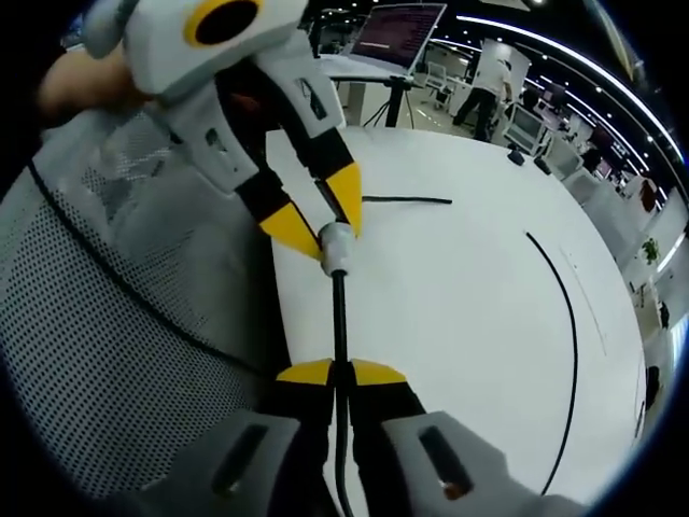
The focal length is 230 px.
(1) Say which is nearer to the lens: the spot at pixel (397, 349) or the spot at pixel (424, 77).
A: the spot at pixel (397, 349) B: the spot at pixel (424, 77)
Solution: A
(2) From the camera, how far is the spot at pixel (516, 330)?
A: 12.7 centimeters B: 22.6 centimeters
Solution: B
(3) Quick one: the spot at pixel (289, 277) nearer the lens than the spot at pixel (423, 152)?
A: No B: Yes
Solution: B
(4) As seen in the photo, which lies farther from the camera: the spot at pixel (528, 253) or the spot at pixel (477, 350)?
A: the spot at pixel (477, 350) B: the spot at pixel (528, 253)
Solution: B
